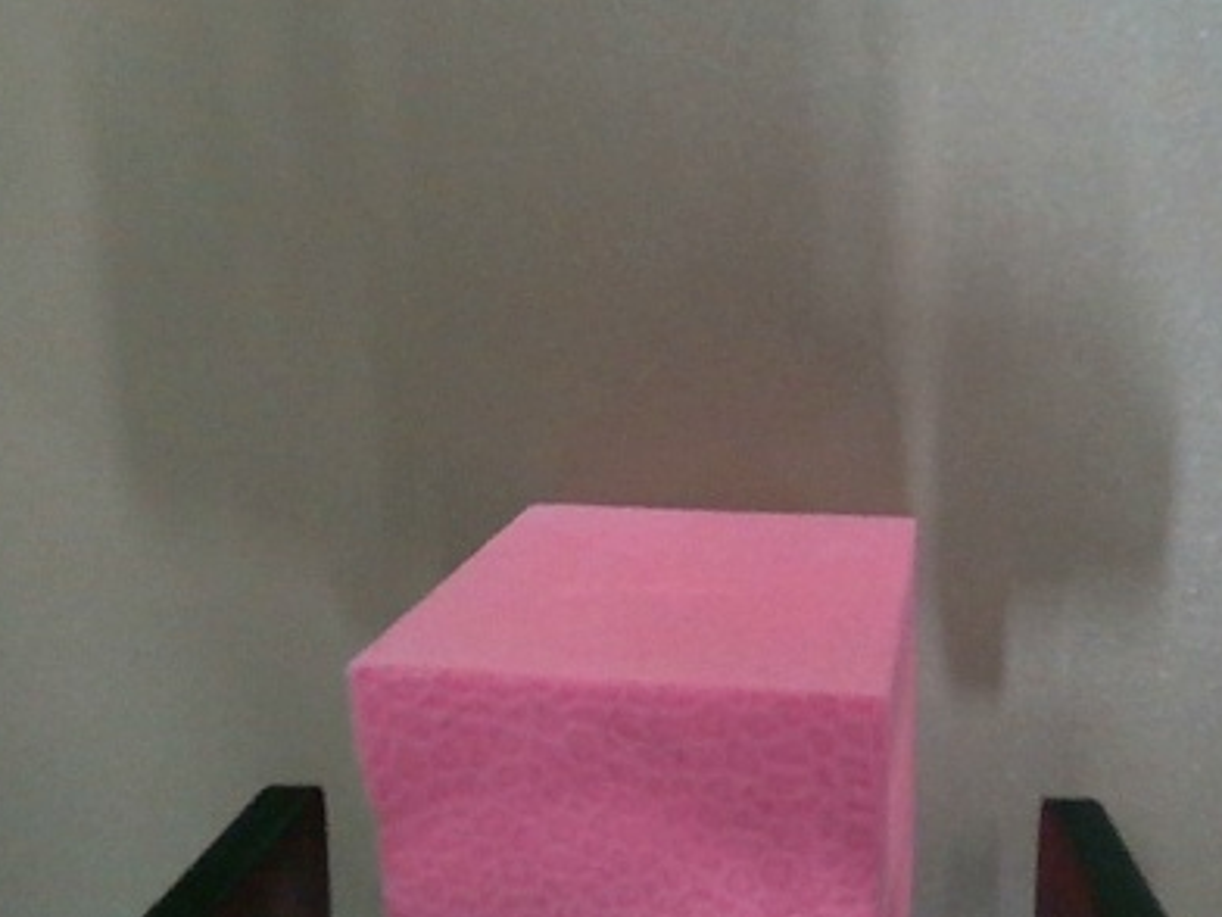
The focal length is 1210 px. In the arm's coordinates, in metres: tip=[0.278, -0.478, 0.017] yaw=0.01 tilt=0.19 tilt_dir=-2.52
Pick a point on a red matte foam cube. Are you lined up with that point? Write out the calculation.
Red matte foam cube: at (643, 859)
Spot straight below the gripper: (685, 860)
Error right in the image ≈ 0.004 m
Error up in the image ≈ 0.021 m
Image right, in the arm's axes = (cos(yaw), sin(yaw)) = (cos(0.01), sin(0.01)) = (1.000, 0.010)
Image up, in the arm's axes = (-sin(yaw), cos(yaw)) = (-0.010, 1.000)
Move = error right × image right + error up × image up = 0.004 × (1.000, 0.010) + 0.021 × (-0.010, 1.000) = (0.004, 0.021) m
Target = tip + move = (0.278, -0.478) + (0.004, 0.021) = (0.282, -0.457) m
Distance to move = √(0.004² + 0.021²) = 0.021 m
Lined up (within 0.02 m)? 0.021 ≥ 0.02, so no
